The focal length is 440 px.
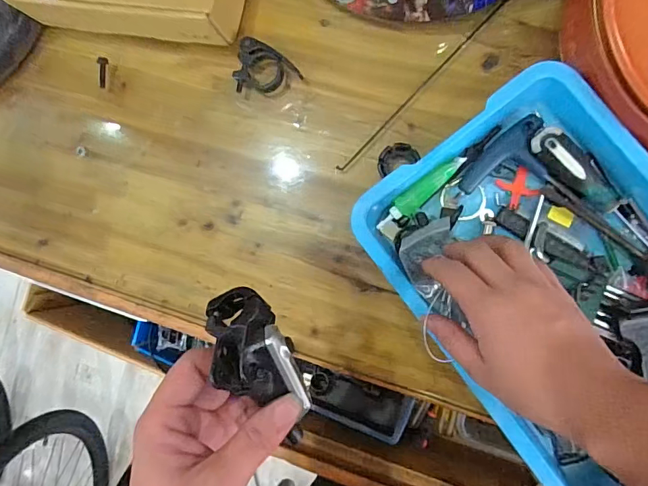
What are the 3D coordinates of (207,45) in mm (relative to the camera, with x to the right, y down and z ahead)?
(-122, -206, 462)

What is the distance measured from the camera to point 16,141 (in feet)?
1.618

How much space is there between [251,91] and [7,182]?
0.984 ft

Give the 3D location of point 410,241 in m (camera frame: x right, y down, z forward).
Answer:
(0.072, -0.001, 0.367)

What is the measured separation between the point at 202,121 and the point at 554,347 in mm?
382

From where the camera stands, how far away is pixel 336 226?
1.430 ft

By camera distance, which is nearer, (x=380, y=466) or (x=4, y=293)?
(x=380, y=466)

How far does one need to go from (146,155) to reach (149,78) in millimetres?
83

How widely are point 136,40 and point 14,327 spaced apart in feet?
4.413

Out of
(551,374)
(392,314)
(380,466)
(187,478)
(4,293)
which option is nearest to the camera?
(187,478)

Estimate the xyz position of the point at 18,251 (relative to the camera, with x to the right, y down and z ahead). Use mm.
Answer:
(-347, 10, 500)

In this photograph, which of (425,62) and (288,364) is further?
(425,62)

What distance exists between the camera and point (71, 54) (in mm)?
477

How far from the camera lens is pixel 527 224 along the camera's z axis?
0.386 m

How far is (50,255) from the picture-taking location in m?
0.486

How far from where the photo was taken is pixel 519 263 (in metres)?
0.308

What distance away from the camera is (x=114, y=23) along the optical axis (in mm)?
452

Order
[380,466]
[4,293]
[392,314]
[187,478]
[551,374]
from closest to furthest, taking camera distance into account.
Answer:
[187,478]
[551,374]
[392,314]
[380,466]
[4,293]

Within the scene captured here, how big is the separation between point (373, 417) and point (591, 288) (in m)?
0.275

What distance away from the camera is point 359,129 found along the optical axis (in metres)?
0.435

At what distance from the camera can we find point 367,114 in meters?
0.438

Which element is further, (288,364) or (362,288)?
(362,288)

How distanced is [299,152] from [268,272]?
0.407 feet
